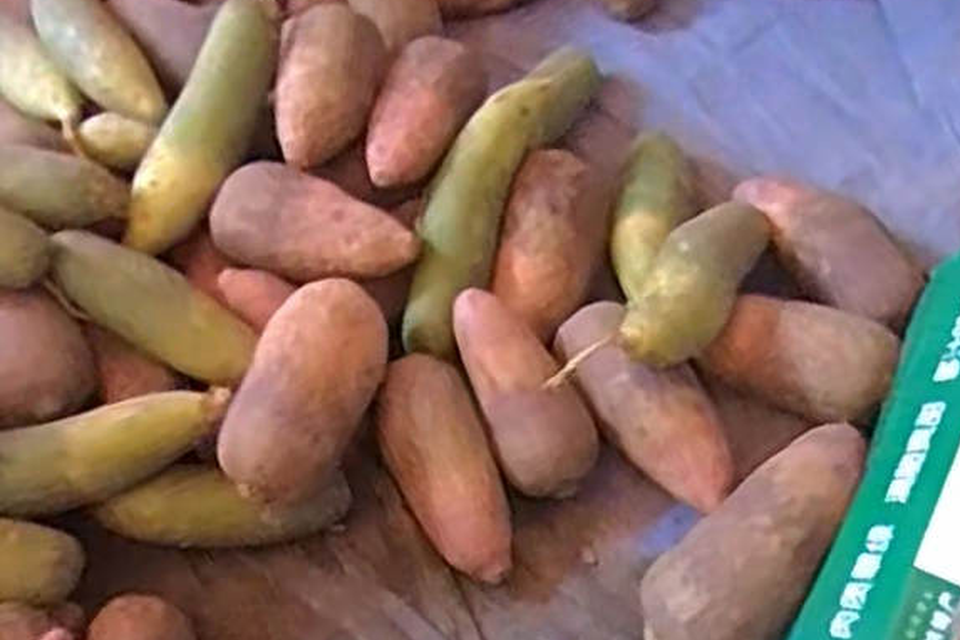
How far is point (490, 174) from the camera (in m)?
0.791
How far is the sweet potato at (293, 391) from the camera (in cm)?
72.1
